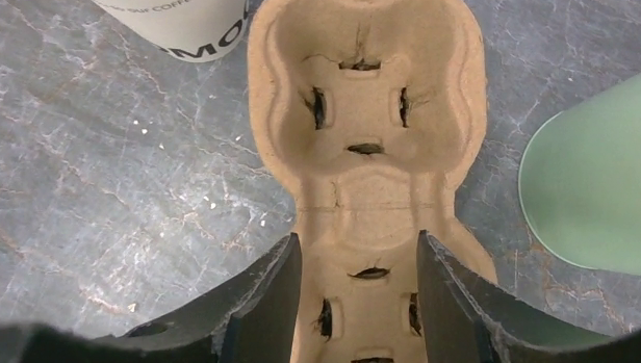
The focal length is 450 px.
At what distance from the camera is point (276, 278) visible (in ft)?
0.350

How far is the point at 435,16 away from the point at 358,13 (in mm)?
36

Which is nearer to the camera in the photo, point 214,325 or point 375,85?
point 214,325

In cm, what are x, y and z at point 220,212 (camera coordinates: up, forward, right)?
(-1.9, 27.6, -5.9)

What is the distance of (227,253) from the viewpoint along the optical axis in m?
0.274

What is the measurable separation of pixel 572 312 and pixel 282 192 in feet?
0.648

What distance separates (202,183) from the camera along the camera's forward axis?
0.912 feet

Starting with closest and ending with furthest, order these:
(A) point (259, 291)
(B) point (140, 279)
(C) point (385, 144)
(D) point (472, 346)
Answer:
(D) point (472, 346), (A) point (259, 291), (C) point (385, 144), (B) point (140, 279)

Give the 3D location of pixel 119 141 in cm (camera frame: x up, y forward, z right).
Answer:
(2.3, 28.1, -11.9)

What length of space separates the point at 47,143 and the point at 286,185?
0.564 feet

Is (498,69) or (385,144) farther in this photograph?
(498,69)

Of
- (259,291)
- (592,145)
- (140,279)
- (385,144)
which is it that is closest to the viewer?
(259,291)

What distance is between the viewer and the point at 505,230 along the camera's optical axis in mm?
273

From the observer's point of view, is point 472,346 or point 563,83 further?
point 563,83

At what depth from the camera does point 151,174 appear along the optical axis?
0.279 m

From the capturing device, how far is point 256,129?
0.197 m

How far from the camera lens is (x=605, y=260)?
224 mm

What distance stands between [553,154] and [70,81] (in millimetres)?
286

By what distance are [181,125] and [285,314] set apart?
0.651ft

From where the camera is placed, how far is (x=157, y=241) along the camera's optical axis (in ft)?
0.902

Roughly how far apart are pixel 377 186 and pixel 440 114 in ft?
0.163

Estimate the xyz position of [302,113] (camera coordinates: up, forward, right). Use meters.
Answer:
(0.032, 0.220, -0.008)

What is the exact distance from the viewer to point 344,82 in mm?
242
